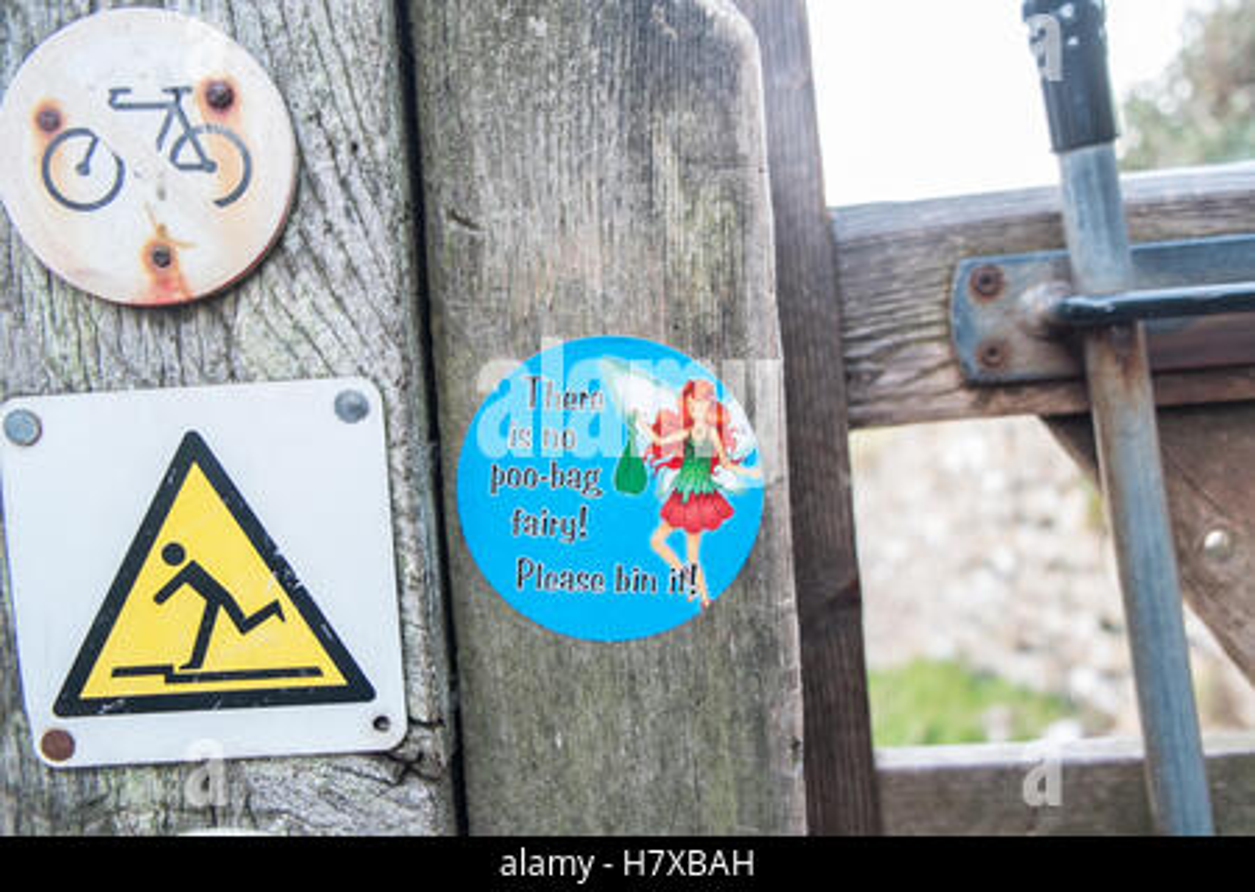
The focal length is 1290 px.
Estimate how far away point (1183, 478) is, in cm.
43.4
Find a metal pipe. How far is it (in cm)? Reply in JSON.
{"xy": [1139, 497], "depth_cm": 39.8}
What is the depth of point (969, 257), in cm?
43.4
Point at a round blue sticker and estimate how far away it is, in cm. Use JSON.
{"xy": [609, 489], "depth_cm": 36.4}
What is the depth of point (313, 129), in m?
0.355
